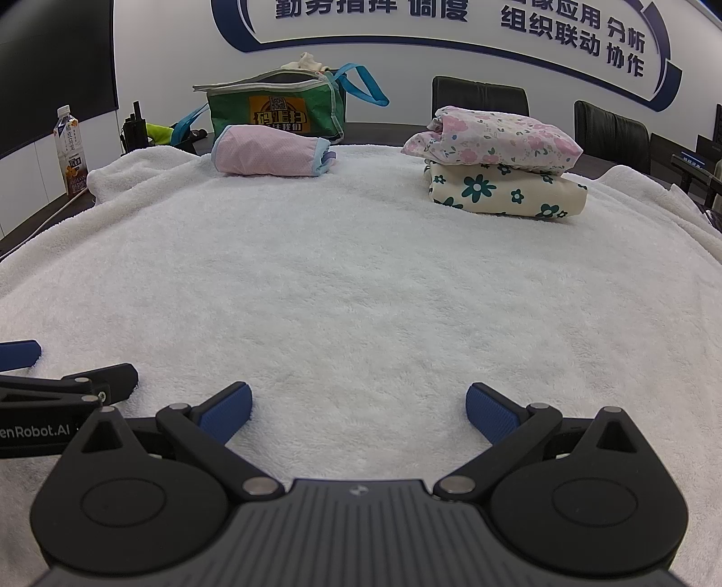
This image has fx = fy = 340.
### delta depth the pink folded garment near (271, 156) vs the white towel near (361, 271)? Answer in inches.
6.7 in

### delta depth the green bag near (271, 109) vs the point at (549, 300)? Answer in inches.
13.8 in

### delta depth the point at (545, 170) vs the point at (228, 423)? Answer in inches.
7.3 in

### delta depth the point at (464, 70) vs the point at (422, 474)? Answer in inches.
71.3 in

### delta depth the point at (557, 204) vs the point at (267, 268)? Answer in inches.
2.6 in

### Tell me the distance between the point at (267, 268) and the green bag near (271, 109). Answer in inches.
19.4 in

